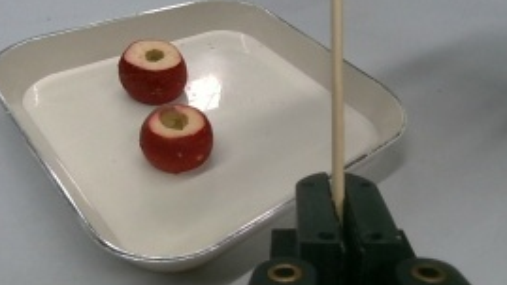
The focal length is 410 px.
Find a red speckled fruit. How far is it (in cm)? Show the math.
Pixel: (153, 68)
Edges: (119, 72), (185, 72)
Size in the image = 185 - 119 = 66 px
Actual size: about 2.9 cm
Depth = focal length * actual size / size in the image = 410 * 2.9 / 66 = 18.0 cm
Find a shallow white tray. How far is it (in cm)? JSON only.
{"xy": [161, 217], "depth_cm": 15.5}
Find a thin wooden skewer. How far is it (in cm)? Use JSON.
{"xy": [338, 136], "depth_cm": 9.1}
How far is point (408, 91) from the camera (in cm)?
24.3
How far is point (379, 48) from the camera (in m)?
0.275
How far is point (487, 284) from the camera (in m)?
0.156
